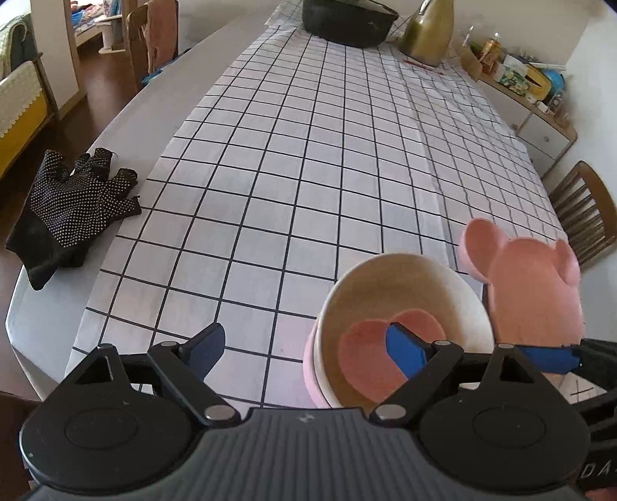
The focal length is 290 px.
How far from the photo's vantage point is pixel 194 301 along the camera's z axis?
22.5 centimetres

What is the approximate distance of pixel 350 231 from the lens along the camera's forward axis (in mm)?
294

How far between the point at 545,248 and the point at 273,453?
1.225ft

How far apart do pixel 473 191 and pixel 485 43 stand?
0.887 m

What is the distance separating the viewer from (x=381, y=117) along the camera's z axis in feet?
1.423

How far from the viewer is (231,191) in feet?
0.955

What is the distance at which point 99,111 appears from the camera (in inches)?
55.87

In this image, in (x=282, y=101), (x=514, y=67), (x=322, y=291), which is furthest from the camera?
(x=514, y=67)

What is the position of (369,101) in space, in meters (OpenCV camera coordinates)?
(0.107, -0.263, 0.458)

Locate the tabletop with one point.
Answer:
(59,305)

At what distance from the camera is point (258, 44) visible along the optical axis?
527 mm

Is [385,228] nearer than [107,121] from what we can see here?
Yes

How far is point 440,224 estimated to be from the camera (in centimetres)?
32.9

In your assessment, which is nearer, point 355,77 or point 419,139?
point 419,139

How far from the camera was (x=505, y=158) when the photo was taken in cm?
48.0

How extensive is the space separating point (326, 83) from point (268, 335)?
1.466 ft

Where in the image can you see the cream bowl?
(401, 305)

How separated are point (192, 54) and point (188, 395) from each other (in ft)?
2.085

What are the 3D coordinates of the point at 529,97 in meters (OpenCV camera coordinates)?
(0.903, -0.635, 0.809)
